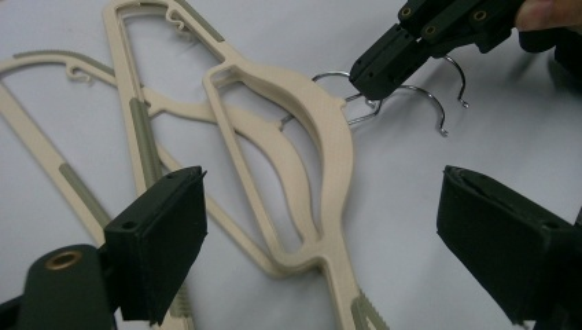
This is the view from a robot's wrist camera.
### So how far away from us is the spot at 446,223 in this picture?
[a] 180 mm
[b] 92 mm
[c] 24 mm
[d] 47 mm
[b] 92 mm

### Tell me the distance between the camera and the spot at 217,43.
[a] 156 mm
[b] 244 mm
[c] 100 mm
[b] 244 mm

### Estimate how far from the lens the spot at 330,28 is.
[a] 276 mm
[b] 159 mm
[a] 276 mm

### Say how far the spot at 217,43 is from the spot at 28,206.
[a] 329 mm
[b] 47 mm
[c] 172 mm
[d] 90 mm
[c] 172 mm

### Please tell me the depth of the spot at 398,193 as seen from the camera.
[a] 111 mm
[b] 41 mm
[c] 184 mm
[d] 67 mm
[c] 184 mm

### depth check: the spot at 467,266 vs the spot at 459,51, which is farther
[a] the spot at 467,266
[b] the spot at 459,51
[b] the spot at 459,51

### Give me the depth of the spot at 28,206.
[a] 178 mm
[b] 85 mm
[a] 178 mm

